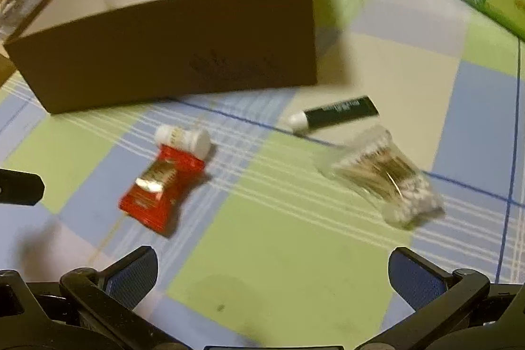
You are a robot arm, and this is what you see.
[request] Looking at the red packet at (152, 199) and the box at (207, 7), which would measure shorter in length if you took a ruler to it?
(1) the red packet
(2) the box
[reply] (1) the red packet
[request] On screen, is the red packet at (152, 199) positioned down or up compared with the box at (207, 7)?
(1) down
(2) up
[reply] (1) down
